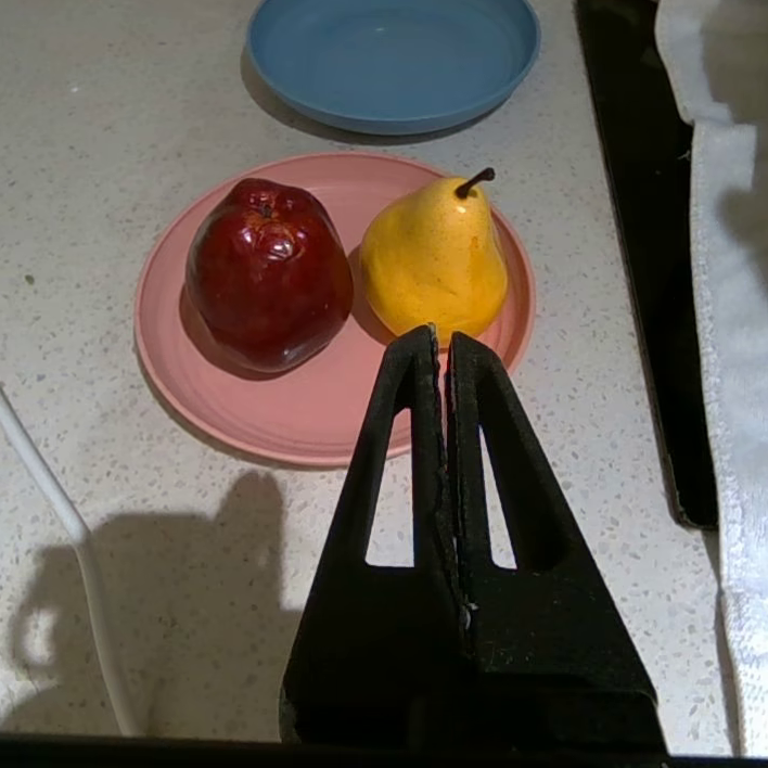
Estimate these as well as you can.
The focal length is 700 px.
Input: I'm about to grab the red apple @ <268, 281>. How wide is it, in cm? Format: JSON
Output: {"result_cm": 6.1}
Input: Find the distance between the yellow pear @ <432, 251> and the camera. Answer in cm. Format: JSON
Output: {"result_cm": 27.6}
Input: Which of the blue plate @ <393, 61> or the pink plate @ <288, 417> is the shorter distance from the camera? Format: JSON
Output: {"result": "pink plate"}
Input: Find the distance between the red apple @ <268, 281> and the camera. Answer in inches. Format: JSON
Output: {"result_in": 10.3}
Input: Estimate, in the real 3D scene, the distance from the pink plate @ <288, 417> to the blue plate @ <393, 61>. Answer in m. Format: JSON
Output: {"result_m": 0.274}
